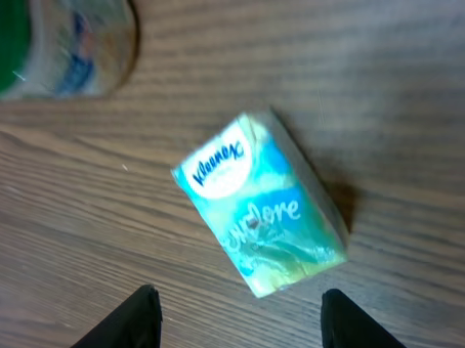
Aiming the tool tip at the teal packet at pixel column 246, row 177 without moving forward requires 0.1 cm to the left and 1.5 cm up.
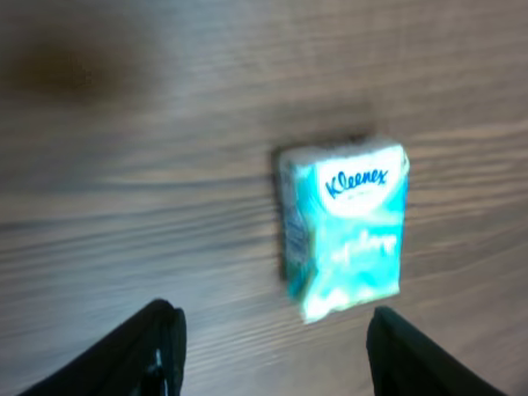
Aiming the tool tip at the Kleenex tissue pack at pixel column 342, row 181 without moving forward requires 2.9 cm to the right and 0.8 cm up.
